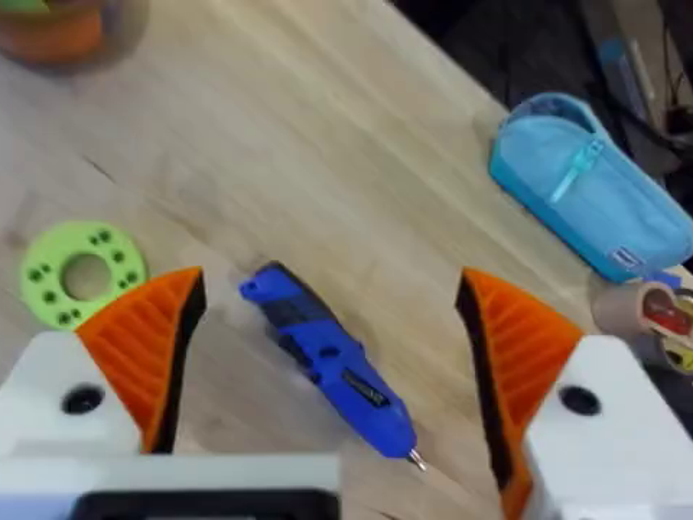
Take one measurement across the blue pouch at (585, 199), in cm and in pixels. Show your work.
Real size: about 10.4 cm
Edge pixels: (553, 232), (628, 157)
Size in the image = sqrt((628 - 553)^2 + (232 - 157)^2) = 106 px
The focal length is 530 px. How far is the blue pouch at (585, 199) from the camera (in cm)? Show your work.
Distance = focal length * real size / size in the image = 530 * 10.4 / 106 = 52.0 cm
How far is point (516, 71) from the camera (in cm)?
157.2
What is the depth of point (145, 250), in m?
0.447
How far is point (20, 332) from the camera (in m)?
0.412
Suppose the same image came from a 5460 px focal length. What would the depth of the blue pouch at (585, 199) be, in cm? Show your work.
Distance = focal length * real size / size in the image = 5460 * 10.4 / 106 = 535.7 cm
